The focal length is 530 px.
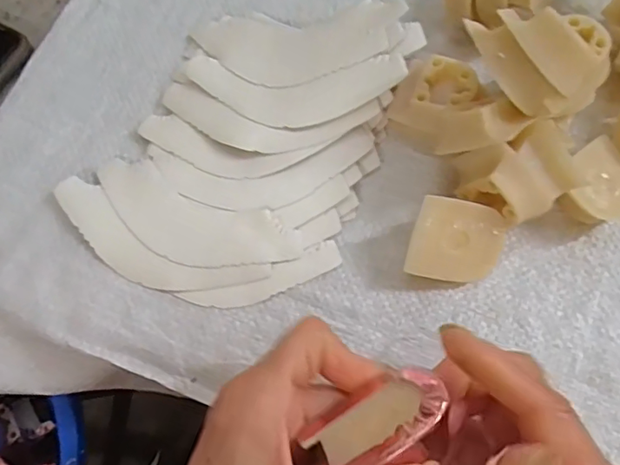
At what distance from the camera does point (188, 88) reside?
0.297 m

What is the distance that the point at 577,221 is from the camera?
272 mm

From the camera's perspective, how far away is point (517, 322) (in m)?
0.260

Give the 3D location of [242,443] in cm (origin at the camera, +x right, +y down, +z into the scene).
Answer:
(-2.2, 6.9, 17.4)

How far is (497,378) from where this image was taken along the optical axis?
0.590 ft

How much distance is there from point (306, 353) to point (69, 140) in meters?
0.193

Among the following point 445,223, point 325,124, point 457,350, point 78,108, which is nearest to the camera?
point 457,350

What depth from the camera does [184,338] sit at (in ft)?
0.855

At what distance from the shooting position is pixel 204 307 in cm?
26.5

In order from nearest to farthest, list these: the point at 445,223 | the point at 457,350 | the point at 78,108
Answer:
1. the point at 457,350
2. the point at 445,223
3. the point at 78,108

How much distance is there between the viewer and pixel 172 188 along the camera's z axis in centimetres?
27.9

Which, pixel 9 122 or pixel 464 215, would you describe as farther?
pixel 9 122

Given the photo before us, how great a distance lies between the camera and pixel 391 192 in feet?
0.936

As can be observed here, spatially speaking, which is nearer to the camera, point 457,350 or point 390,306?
point 457,350

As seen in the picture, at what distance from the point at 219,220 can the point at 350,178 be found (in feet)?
0.236

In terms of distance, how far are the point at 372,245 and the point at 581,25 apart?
143mm

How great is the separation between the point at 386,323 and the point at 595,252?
113mm

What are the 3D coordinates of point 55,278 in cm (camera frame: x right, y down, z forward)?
(-12.9, 2.3, 27.0)

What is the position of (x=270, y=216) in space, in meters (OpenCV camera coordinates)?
(-0.020, -0.008, 0.272)

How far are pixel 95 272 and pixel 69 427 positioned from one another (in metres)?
0.130

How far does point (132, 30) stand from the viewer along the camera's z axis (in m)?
0.320

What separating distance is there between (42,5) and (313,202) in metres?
0.220
